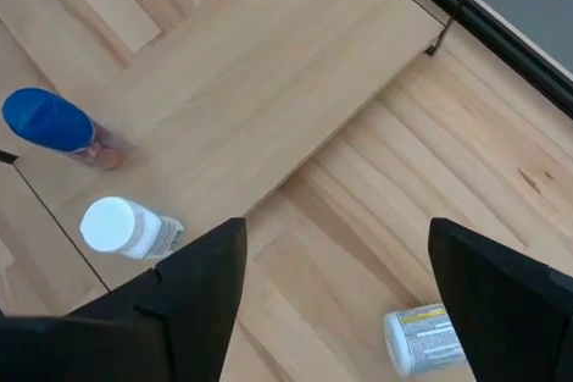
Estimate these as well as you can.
sideways alignment to the white bottle located at column 126, row 230 (cm) ... left: 13.7
forward reach from the fingertips to the white bottle located at column 126, row 230 (cm) ... 14.8
